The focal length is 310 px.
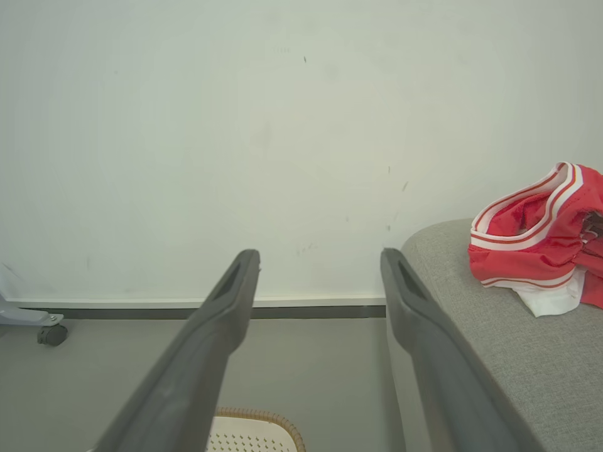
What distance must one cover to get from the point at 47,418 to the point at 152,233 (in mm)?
441

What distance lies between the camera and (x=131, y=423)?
0.055 m

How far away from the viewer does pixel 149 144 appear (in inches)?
26.07

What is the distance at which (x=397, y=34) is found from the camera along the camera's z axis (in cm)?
51.1

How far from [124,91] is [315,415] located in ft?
2.373

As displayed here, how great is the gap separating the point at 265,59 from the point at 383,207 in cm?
35.3

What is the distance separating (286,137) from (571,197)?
1.557 feet

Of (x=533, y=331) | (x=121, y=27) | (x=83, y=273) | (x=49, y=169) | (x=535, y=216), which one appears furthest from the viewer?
(x=83, y=273)

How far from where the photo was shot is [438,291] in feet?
1.162

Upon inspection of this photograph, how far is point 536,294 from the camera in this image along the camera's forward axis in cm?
26.9

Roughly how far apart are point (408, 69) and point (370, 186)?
8.50 inches

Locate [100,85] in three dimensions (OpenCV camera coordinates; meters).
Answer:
(-0.385, -0.270, 0.629)

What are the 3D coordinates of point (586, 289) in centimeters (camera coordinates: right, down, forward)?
(27.4, 6.0, 25.7)

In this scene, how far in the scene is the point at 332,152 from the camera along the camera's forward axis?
1.995 feet

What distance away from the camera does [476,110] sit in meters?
0.533

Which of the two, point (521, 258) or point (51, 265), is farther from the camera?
point (51, 265)

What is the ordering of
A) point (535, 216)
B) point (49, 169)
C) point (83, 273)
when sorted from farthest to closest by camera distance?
point (83, 273) > point (49, 169) > point (535, 216)

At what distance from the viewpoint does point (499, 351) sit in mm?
251

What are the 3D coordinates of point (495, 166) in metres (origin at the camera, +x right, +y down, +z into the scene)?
(0.377, -0.118, 0.563)

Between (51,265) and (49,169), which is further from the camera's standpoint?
(51,265)

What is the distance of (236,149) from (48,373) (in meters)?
0.701

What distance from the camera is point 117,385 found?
684 millimetres

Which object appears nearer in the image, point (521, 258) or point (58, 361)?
point (521, 258)
